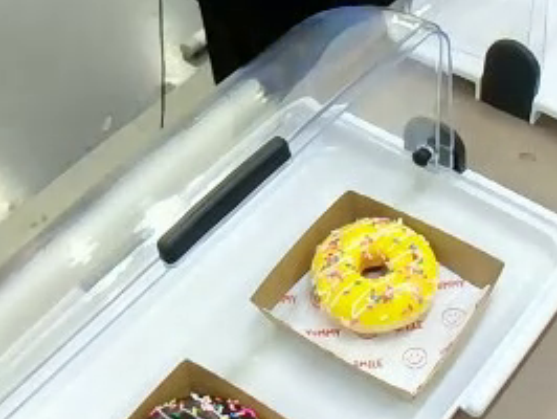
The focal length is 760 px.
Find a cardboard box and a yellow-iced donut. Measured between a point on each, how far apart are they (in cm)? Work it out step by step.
Cardboard box: at (407, 369), depth ≈ 52.4 cm
Yellow-iced donut: at (373, 271), depth ≈ 55.8 cm
Offset in the image plane ≈ 7.1 cm
Depth offset = 55.8 - 52.4 = 3.4 cm
Total distance = √(offset in the image plane² + depth offset²) = √(7.1² + 3.4²) = 7.9 cm
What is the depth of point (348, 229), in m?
0.573
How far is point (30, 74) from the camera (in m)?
2.070
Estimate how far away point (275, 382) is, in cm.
52.8
